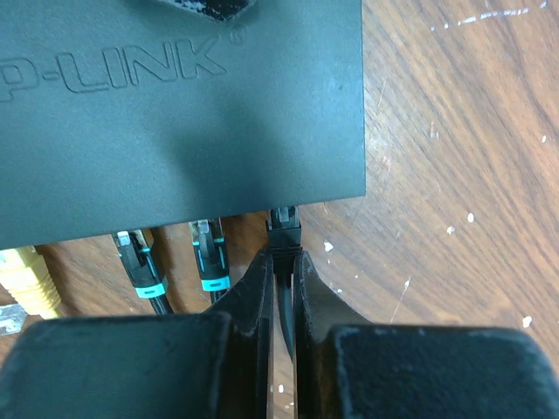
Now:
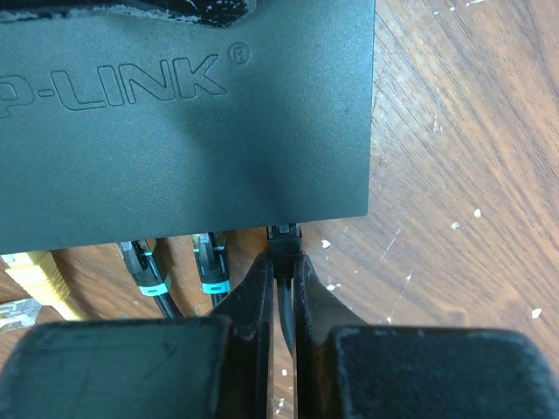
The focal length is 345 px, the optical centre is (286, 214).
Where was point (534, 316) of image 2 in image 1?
[525, 325]
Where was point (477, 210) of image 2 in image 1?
[470, 215]
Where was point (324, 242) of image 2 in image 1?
[326, 244]
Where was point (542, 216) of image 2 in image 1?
[529, 222]
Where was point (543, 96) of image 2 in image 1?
[525, 108]
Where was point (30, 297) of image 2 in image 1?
[16, 302]
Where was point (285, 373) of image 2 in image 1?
[281, 389]
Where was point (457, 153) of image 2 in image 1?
[451, 158]
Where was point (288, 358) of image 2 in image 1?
[287, 370]
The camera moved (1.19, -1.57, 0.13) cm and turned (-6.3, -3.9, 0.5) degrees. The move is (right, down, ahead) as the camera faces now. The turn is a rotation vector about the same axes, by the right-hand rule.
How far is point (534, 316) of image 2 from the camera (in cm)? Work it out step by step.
Same point in image 1: (525, 325)
Lens distortion: small
Corrected for the turn = (525, 325) rotated by (6.3, 3.9, -0.5) degrees = (555, 287)
Shift in y = 287 - 316 = -29 px
Pixels from centre = 287 - 214 = 73 px
Depth = (focal length * move down - pixels from centre * move ahead) / shift = (345 * (-1.57) - 73 * 0.13) / (-29) = (-541.65 - 9.49) / (-29) = -551.14 / (-29) = 19.0 cm
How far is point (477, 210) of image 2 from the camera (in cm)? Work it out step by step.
Same point in image 1: (470, 215)
Lens distortion: small
Corrected for the turn = (470, 215) rotated by (6.3, 3.9, -0.5) degrees = (502, 174)
Shift in y = 174 - 210 = -36 px
Pixels from centre = 174 - 214 = -40 px
Depth = (focal length * move down - pixels from centre * move ahead) / shift = (345 * (-1.57) - (-40) * 0.13) / (-36) = (-541.65 - (-5.2)) / (-36) = -536.45 / (-36) = 14.9 cm
